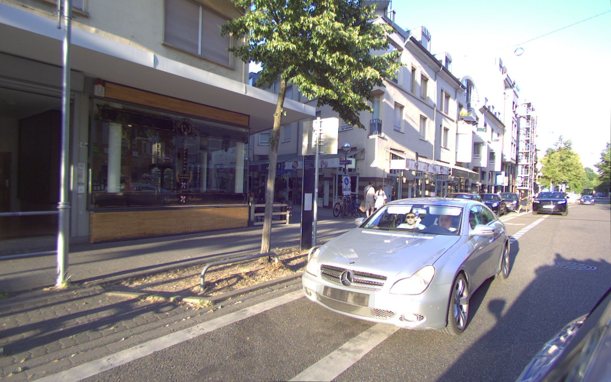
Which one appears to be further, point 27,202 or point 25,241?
point 27,202

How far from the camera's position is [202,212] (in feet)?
30.4

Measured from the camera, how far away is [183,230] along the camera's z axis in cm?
884

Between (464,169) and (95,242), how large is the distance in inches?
986

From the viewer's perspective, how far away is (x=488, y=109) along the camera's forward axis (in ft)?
115

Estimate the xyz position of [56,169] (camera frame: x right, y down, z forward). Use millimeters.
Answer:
(-6849, -469, 8834)

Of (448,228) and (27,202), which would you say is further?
(27,202)

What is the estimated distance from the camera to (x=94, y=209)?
715 centimetres

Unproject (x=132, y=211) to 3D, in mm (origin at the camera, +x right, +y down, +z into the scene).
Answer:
(-4163, 563, 7794)

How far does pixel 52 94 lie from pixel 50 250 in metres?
3.11

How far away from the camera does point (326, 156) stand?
70.6 ft

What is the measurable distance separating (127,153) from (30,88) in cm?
1111

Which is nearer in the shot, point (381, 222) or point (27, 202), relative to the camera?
point (381, 222)

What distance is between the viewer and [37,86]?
644 centimetres

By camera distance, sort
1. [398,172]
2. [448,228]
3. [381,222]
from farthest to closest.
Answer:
[398,172], [381,222], [448,228]

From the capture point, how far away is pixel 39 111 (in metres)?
9.03

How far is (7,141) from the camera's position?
10238 millimetres

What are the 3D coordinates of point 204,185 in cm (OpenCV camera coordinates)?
(-431, -7, 1409)

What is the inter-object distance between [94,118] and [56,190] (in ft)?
10.3

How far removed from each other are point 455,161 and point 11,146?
28.7 meters

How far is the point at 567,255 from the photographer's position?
7.23 metres

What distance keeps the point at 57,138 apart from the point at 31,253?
4053 millimetres

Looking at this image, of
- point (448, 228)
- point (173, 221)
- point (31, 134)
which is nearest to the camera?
point (448, 228)
